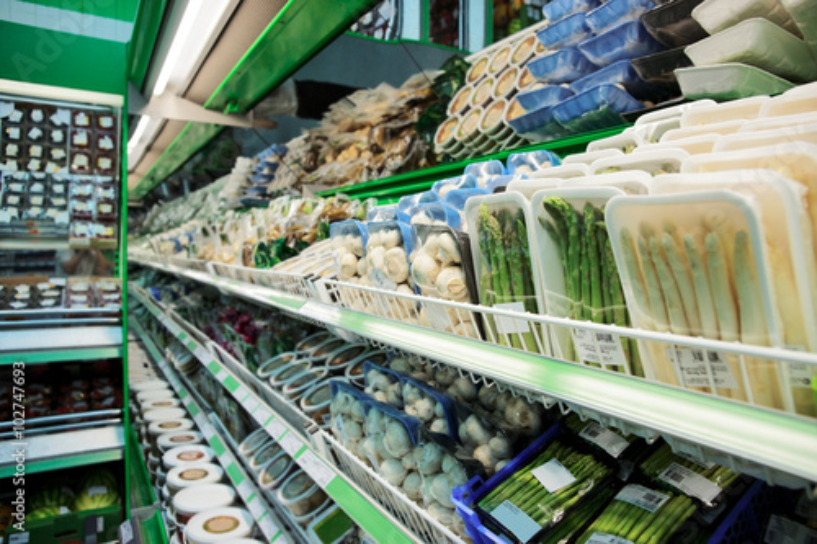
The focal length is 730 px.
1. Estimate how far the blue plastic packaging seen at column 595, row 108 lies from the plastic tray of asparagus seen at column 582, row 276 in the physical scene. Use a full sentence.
The plastic tray of asparagus seen at column 582, row 276 and the blue plastic packaging seen at column 595, row 108 sit about 65.0 cm from each other.
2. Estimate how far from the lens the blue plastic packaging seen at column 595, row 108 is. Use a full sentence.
The scene depth at the blue plastic packaging seen at column 595, row 108 is 138.3 cm.
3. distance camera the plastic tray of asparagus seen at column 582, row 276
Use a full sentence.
From the lens, the plastic tray of asparagus seen at column 582, row 276 is about 83.5 cm away.
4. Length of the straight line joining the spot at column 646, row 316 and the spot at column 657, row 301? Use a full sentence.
Taking depth into account, the spot at column 646, row 316 and the spot at column 657, row 301 are 2.2 cm apart.
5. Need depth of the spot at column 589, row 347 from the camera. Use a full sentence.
The estimated depth of the spot at column 589, row 347 from the camera is 79.3 cm.
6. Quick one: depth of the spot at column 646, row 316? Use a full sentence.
Relative to the camera, the spot at column 646, row 316 sits at a depth of 75.0 cm.
